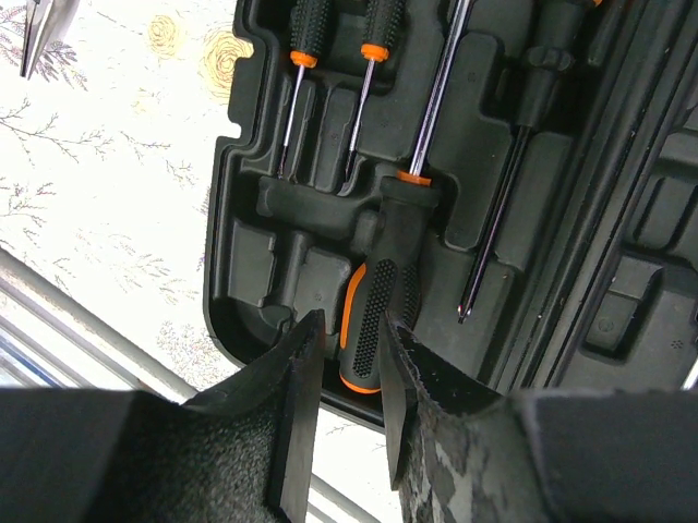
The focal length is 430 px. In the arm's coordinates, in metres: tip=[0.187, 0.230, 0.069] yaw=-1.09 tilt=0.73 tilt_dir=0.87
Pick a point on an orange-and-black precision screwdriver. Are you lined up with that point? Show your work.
Orange-and-black precision screwdriver: pixel (309, 22)
Spot straight below the gripper: (374, 298)
Error right in the image ≈ -0.029 m
Error up in the image ≈ 0.110 m
Image right, in the arm's axes = (cos(yaw), sin(yaw)) = (cos(-1.09), sin(-1.09)) = (0.462, -0.887)
Image up, in the arm's axes = (-sin(yaw), cos(yaw)) = (0.887, 0.462)
Move = error right * image right + error up * image up = -0.029 * (0.462, -0.887) + 0.110 * (0.887, 0.462) = (0.084, 0.077) m
Target = tip + move = (0.187, 0.230) + (0.084, 0.077) = (0.271, 0.307) m
Distance to move = sqrt(0.084^2 + 0.077^2) = 0.114 m
Lined up (within 0.02 m)? 0.114 >= 0.02, so no
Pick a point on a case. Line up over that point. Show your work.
Case: pixel (587, 304)
Spot straight below the gripper: (374, 298)
Error right in the image ≈ 0.080 m
Error up in the image ≈ 0.004 m
Image right, in the arm's axes = (cos(yaw), sin(yaw)) = (cos(-1.09), sin(-1.09)) = (0.462, -0.887)
Image up, in the arm's axes = (-sin(yaw), cos(yaw)) = (0.887, 0.462)
Move = error right * image right + error up * image up = 0.080 * (0.462, -0.887) + 0.004 * (0.887, 0.462) = (0.041, -0.069) m
Target = tip + move = (0.187, 0.230) + (0.041, -0.069) = (0.228, 0.161) m
Distance to move = sqrt(0.041^2 + (-0.069)^2) = 0.080 m
Lined up to begin with (within 0.02 m)? 0.080 >= 0.02, so no
